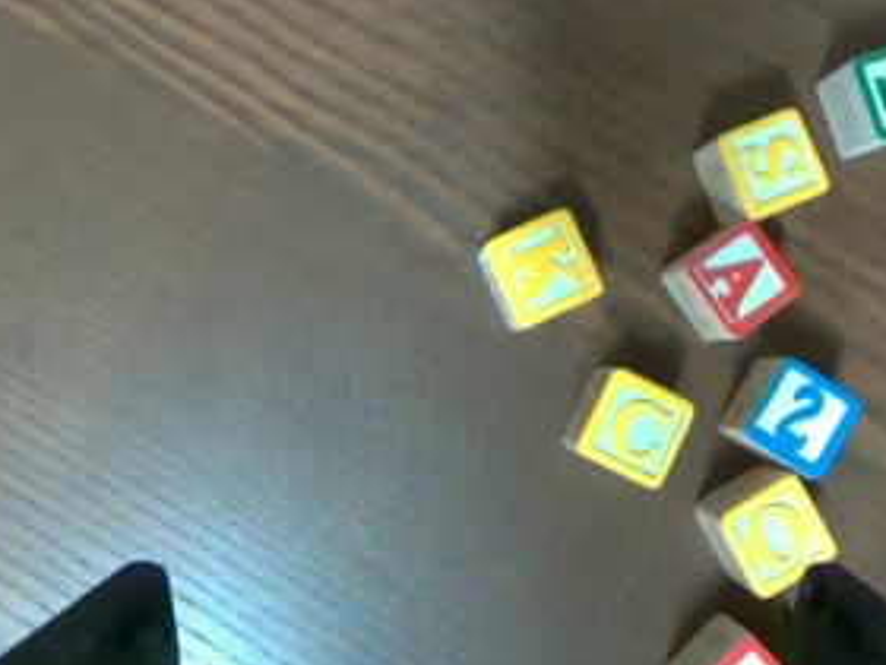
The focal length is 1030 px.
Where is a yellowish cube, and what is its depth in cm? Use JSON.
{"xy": [764, 175], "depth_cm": 33.7}
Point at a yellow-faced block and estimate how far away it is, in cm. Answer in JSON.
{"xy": [539, 270], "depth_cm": 32.9}
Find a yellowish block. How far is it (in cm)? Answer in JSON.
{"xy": [764, 527], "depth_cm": 32.7}
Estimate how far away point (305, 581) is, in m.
0.343
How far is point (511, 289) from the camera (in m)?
0.328
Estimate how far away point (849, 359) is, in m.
0.365
